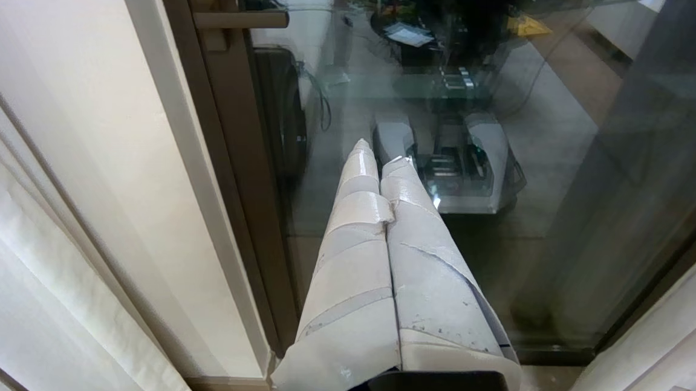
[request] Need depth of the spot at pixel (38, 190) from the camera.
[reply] 52.8 cm
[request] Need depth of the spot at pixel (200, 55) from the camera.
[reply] 54.1 cm
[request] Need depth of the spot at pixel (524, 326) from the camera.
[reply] 109.1 cm
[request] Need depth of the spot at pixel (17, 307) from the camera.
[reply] 56.2 cm
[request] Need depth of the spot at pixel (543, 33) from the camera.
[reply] 50.9 cm
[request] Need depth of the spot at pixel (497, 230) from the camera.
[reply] 79.6 cm
